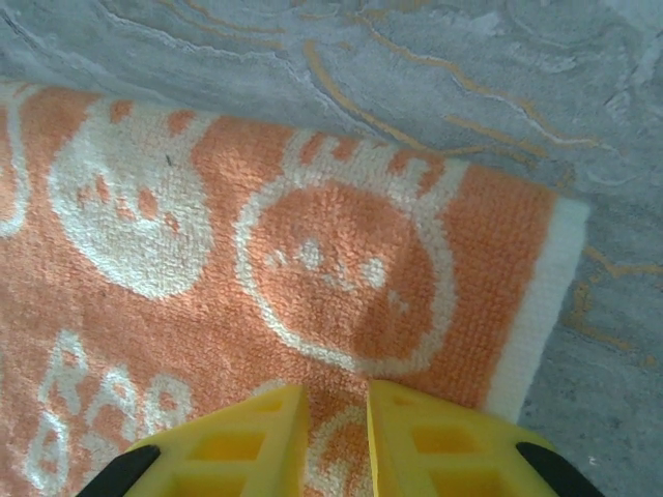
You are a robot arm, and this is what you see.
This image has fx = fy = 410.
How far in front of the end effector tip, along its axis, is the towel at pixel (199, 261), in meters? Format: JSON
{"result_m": 0.019}

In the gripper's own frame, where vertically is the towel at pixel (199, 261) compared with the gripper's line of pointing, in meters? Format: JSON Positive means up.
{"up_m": 0.027}

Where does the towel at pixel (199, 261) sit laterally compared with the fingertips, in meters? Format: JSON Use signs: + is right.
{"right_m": -0.034}

